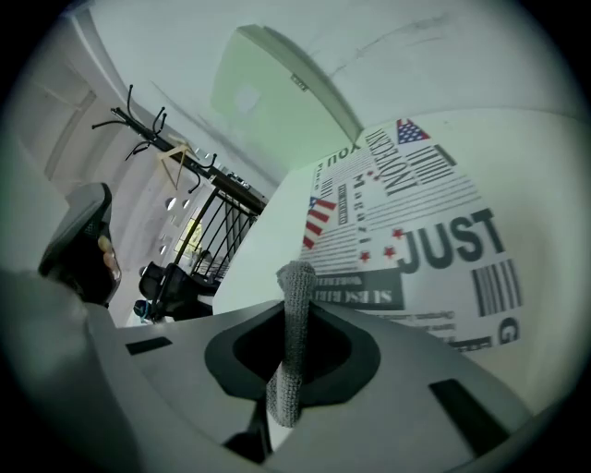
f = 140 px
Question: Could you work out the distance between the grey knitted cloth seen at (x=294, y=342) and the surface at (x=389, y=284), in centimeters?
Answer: 7.5 cm

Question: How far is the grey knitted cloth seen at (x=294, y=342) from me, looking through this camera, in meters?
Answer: 0.081 m

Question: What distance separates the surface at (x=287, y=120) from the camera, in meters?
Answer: 0.261 m

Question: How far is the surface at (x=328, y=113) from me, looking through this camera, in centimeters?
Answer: 21.2 cm

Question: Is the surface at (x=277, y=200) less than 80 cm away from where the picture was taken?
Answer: yep

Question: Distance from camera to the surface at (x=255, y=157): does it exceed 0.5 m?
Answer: yep

